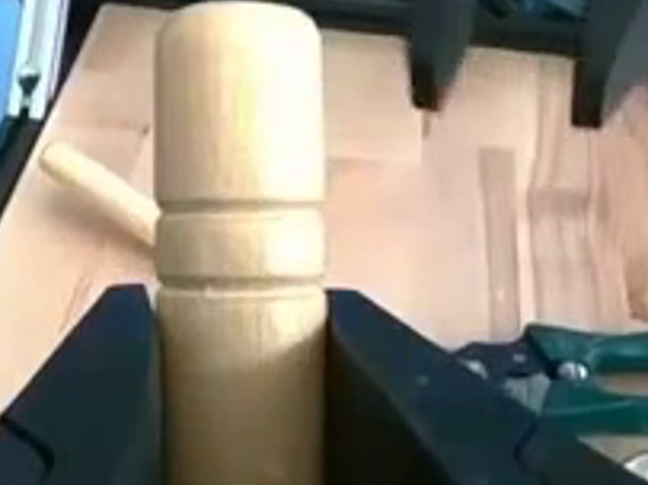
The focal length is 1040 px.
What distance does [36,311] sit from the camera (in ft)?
1.384

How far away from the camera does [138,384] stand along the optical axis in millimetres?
81

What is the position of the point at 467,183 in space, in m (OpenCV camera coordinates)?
(0.065, -0.029, 0.503)

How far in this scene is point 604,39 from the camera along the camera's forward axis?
0.143 metres

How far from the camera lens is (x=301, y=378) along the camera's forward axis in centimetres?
9.9

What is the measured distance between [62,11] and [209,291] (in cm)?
45.3

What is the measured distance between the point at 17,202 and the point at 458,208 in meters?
0.202

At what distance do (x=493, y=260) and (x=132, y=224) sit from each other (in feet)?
0.516

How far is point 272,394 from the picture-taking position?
0.097 meters

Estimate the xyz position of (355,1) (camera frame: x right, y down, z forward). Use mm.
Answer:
(16, -135, 580)

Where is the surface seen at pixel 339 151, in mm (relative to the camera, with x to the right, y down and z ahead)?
(6, -45, 511)

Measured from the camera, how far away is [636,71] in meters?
0.148

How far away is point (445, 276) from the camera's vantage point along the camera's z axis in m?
0.460

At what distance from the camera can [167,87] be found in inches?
3.91

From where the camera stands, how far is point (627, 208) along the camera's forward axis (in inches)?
19.77
